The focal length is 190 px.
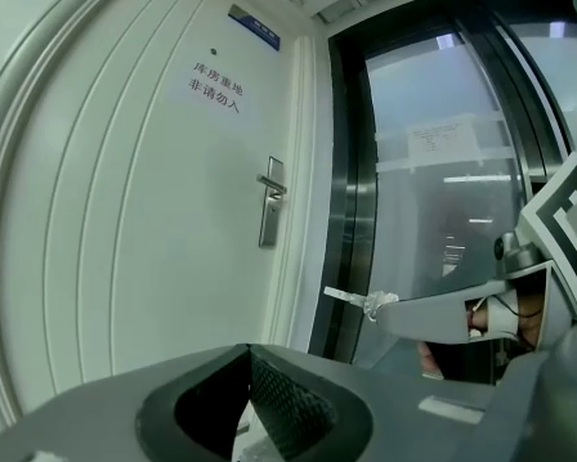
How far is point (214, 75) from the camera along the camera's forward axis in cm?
51.7

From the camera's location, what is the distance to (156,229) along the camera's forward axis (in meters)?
0.395

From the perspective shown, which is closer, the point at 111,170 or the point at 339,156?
the point at 111,170

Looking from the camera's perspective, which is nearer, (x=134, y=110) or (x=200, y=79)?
(x=134, y=110)

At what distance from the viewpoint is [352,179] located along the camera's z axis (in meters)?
0.978

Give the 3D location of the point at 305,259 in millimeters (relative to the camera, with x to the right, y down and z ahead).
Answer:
(71, 113, 786)

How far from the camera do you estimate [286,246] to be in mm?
715

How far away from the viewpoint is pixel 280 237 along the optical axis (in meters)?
0.714

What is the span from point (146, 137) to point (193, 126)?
0.457 ft

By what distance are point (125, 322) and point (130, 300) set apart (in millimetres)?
57

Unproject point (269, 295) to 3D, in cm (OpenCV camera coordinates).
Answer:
(-6.4, 23.4, 68.1)

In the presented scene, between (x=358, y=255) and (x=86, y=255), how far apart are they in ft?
3.287

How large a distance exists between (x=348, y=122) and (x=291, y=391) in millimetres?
1172

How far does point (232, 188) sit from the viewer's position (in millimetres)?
568

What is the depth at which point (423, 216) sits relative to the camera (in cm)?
78.4

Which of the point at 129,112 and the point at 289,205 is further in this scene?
the point at 289,205

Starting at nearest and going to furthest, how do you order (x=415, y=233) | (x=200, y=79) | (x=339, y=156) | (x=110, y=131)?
1. (x=110, y=131)
2. (x=200, y=79)
3. (x=415, y=233)
4. (x=339, y=156)

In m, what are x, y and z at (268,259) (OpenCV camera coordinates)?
(-0.069, 0.100, 0.681)

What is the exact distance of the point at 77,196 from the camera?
0.260m

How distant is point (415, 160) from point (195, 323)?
1.090 meters

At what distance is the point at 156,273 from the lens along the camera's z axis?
39.1 centimetres

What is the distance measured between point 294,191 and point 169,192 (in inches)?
17.85

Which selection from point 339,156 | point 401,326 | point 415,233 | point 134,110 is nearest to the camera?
point 401,326
